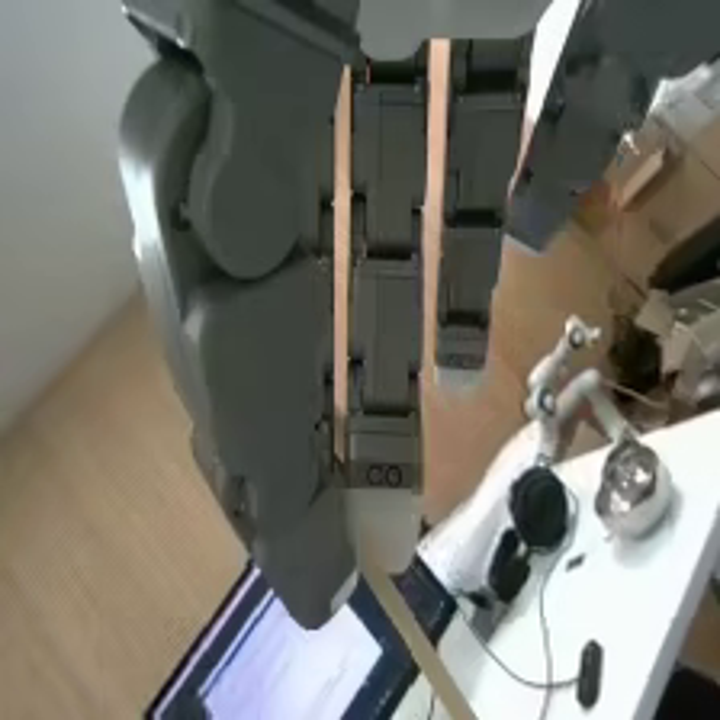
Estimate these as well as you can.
Input: Looking at this photo, what's the depth of the surface at <123, 271>?
(A) 1.21 metres
(B) 1.71 metres
(C) 2.41 metres
(D) 3.39 metres
Output: C
Input: camera to the surface at <589, 522> distance pls
(A) 0.49 metres
(B) 0.77 metres
(C) 0.20 metres
(D) 0.31 metres
Output: B
Input: For this photo, is the surface at <33, 239> or the surface at <657, 136> closer to the camera?
(A) the surface at <657, 136>
(B) the surface at <33, 239>
Output: B
Input: By what amount is the surface at <609, 204> deeper than the surface at <213, 509>?
(A) 0.34 metres
(B) 0.51 metres
Output: B
Input: Depth to the surface at <638, 332>, please.
(A) 13.89 metres
(B) 8.16 metres
(C) 2.81 metres
(D) 4.79 metres
Output: C
Input: In three-dimensional space, how far apart are the surface at <609, 204> and the surface at <657, 136>?
(A) 0.45 metres
(B) 0.84 metres
(C) 0.24 metres
Output: A
